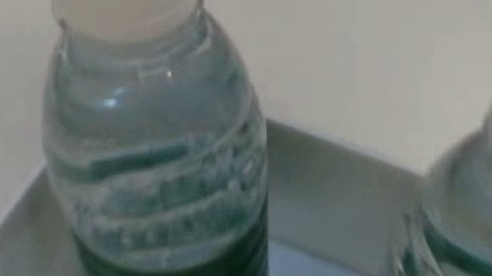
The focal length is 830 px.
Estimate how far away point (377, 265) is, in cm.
33.0
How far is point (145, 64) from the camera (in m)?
0.185
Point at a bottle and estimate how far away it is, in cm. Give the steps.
Pixel: (155, 131)
Edge pixels: (44, 121), (263, 119)
Size in the image = √((263 − 44)² + (121 − 119)²) = 219 px
Real size ≈ 5.4 cm
Depth = focal length × real size ÷ size in the image = 830 × 5.4 ÷ 219 = 20.5 cm
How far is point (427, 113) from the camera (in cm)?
40.4
